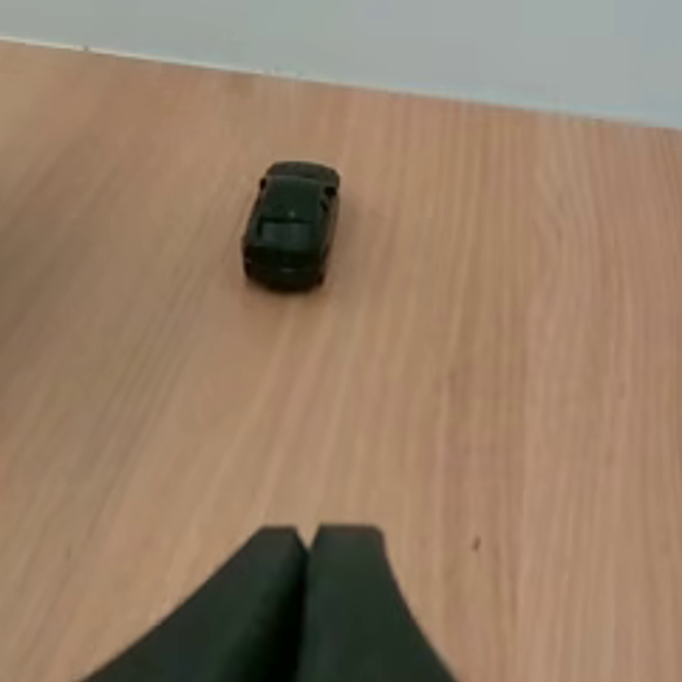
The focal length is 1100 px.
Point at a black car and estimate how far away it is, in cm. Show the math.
Pixel: (292, 227)
Endpoints: (249, 214), (331, 235)
Span in the image = √((331 − 249)² + (235 − 214)²) = 85 px
Actual span ≈ 2.8 cm
Distance from the camera = focal length × actual span / span in the image = 1100 × 2.8 / 85 = 36.2 cm
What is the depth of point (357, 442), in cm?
30.8
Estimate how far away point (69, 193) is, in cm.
39.5
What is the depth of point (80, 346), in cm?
32.8
